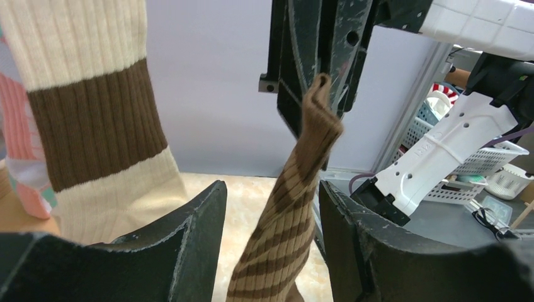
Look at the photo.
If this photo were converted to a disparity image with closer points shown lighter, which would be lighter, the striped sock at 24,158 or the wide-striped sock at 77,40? the wide-striped sock
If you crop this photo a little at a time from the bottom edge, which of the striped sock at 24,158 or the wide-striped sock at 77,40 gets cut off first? the striped sock
